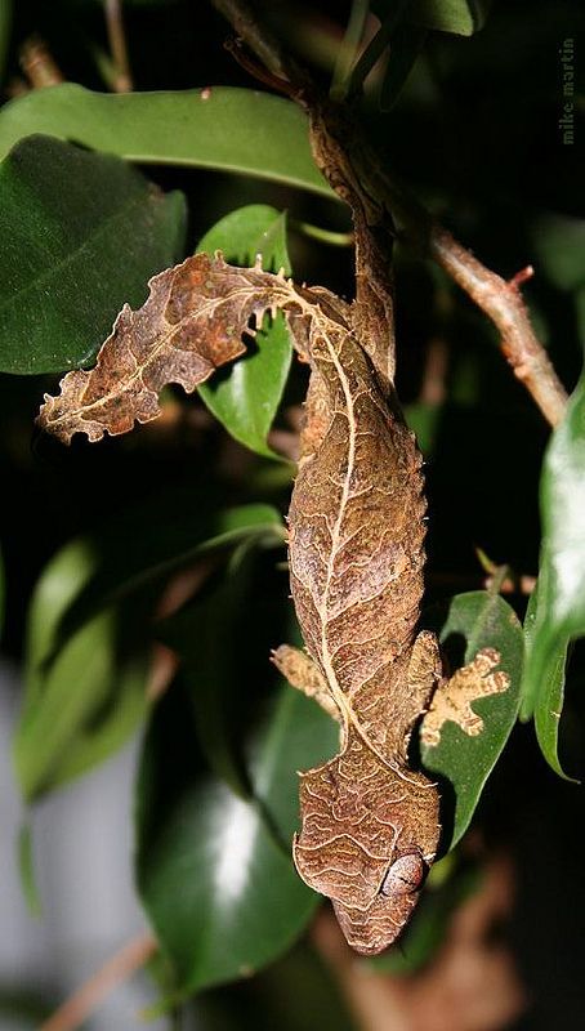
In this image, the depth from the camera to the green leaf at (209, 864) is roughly 172 millimeters.
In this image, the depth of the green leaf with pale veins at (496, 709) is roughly 136 millimeters.
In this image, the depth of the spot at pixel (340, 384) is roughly 139 millimeters.
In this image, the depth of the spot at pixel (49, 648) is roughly 177 millimeters.
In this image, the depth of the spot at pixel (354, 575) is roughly 138 millimeters.
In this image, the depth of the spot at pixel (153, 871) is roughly 172 millimeters.
